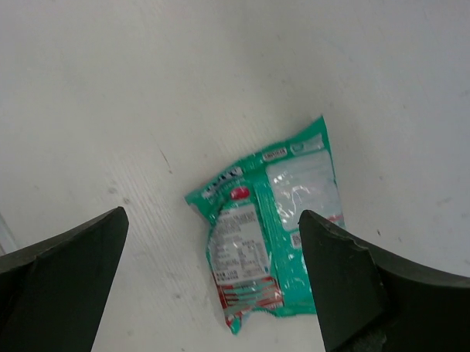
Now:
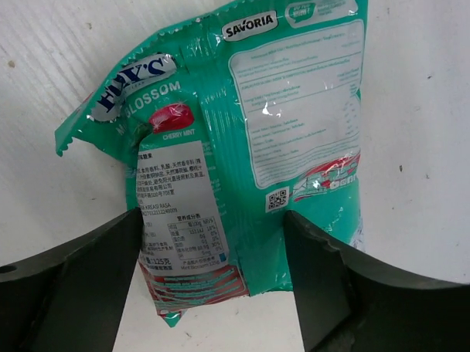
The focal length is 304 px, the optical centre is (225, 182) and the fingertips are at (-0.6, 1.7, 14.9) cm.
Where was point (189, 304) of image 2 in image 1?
[247, 304]
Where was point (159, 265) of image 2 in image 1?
[230, 276]
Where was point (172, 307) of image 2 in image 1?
[236, 310]
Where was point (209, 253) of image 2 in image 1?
[259, 265]
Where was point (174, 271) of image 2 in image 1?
[239, 279]
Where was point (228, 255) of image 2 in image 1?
[269, 268]
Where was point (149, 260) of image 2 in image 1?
[224, 274]
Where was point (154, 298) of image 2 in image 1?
[224, 307]
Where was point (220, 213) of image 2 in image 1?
[264, 241]
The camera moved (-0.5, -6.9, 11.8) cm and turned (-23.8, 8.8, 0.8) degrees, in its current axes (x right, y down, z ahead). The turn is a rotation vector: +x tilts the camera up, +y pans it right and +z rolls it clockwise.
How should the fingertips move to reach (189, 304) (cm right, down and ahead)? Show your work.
Same point in image 1: (247, 304)
Lens distortion: small
Without the rotation = (247, 304) rotated by (23.8, -8.8, -0.8) degrees = (200, 172)
Disparity in y = 172 - 304 = -132 px
Pixels from centre = 172 - 182 = -10 px
Depth = (focal length * move down - pixels from centre * move ahead) / disparity = (304 * (-6.9) - (-10) * 11.8) / (-132) = (-2097.6 - (-118)) / (-132) = -1979.6 / (-132) = 15.0 cm
Right of the camera = (x - centre x) * depth / focal length = (189 - 225) * 15.0 / 304 = -1.8 cm
Down from the camera = (y - centre y) * depth / focal length = (304 - 182) * 15.0 / 304 = 6.0 cm
Offset = (right, down, depth) - fingertips = (-1.8, 6.0, 15.0) - (-0.6, 1.7, 14.9) = (-1.2, 4.3, 0.1) cm
Would the fingertips close on that exact spot? no
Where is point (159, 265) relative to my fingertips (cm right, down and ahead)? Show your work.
Same point in image 1: (230, 276)
Lens distortion: small
Without the rotation = (230, 276) rotated by (23.8, -8.8, -0.8) degrees = (183, 147)
Disparity in y = 147 - 265 = -118 px
Pixels from centre = 147 - 182 = -35 px
Depth = (focal length * move down - pixels from centre * move ahead) / disparity = (304 * (-6.9) - (-35) * 11.8) / (-118) = (-2097.6 - (-413)) / (-118) = -1684.6 / (-118) = 14.3 cm
Right of the camera = (x - centre x) * depth / focal length = (159 - 225) * 14.3 / 304 = -3.1 cm
Down from the camera = (y - centre y) * depth / focal length = (265 - 182) * 14.3 / 304 = 3.9 cm
Offset = (right, down, depth) - fingertips = (-3.1, 3.9, 14.3) - (-0.6, 1.7, 14.9) = (-2.5, 2.2, -0.6) cm
Would the fingertips close on that exact spot? maybe
